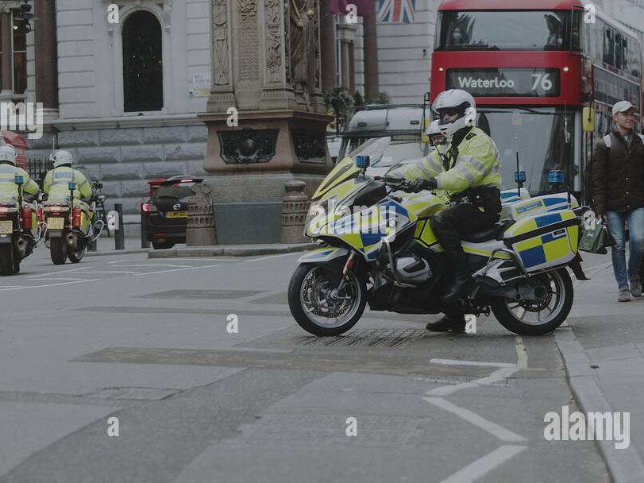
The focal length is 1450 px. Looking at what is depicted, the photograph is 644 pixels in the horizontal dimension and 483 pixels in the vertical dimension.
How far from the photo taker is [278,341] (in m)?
10.8

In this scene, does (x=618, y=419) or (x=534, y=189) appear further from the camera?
(x=534, y=189)

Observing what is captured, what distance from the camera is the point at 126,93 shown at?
136ft

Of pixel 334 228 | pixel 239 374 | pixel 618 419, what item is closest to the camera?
pixel 618 419

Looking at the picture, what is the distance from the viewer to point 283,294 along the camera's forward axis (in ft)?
51.2

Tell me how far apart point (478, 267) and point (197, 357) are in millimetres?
2591

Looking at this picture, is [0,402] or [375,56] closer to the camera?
[0,402]

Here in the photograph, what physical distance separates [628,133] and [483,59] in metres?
11.2

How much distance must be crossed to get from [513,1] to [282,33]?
434 cm

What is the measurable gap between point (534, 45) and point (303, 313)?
15068 millimetres

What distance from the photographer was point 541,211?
1152 cm

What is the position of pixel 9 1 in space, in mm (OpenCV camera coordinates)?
(-9301, -7118, 43445)

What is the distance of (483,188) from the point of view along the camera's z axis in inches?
446

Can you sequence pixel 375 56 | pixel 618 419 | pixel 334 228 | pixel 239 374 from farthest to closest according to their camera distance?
pixel 375 56, pixel 334 228, pixel 239 374, pixel 618 419

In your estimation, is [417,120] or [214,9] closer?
[214,9]

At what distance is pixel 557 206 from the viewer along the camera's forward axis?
38.1 feet

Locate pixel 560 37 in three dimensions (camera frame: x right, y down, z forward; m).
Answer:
(4.13, -3.53, 25.10)

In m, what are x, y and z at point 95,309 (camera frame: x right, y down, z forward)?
(-2.15, 0.65, 13.85)

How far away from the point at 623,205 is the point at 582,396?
6.50 metres

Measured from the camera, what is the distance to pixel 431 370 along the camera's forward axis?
30.4ft

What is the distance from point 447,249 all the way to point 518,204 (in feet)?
2.75

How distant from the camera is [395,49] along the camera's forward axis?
5379 centimetres

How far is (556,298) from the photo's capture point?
455 inches
